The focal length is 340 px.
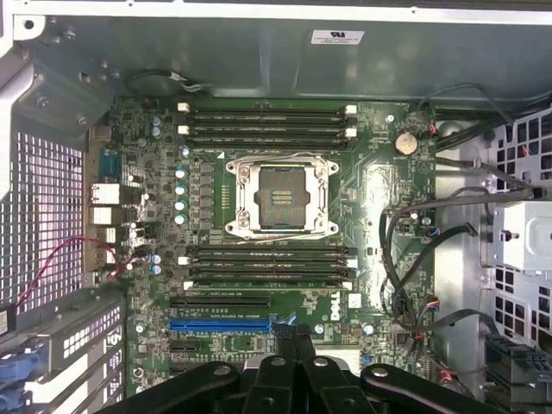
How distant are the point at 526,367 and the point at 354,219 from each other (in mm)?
170

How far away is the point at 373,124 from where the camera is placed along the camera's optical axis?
0.317m

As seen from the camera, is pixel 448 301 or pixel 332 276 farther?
pixel 448 301

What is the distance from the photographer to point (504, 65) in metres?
0.228

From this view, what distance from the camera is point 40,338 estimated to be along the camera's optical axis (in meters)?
0.203

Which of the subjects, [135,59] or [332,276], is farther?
[332,276]

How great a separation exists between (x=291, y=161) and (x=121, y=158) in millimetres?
158

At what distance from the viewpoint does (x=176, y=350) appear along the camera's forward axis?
1.026 feet

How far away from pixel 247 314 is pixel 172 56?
0.732 feet

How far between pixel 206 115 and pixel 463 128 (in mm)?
252

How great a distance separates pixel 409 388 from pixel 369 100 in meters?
0.277

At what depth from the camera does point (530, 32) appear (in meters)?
0.180

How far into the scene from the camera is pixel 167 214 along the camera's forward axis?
1.030 ft

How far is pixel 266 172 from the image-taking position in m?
0.312

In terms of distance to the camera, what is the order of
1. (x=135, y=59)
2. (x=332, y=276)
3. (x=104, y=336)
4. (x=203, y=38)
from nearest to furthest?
(x=203, y=38), (x=135, y=59), (x=104, y=336), (x=332, y=276)

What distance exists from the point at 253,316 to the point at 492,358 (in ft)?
0.660

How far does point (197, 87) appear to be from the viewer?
0.963 feet

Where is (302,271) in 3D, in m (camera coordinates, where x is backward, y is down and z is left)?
(-0.314, 0.056, -0.025)

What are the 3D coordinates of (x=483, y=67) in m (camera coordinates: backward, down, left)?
(-0.233, -0.100, -0.145)

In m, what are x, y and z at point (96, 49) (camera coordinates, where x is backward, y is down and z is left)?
(-0.218, -0.105, 0.116)

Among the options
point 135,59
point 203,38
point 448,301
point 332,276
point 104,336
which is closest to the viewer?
point 203,38

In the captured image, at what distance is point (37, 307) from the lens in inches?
8.72

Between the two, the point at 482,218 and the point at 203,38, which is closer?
the point at 203,38
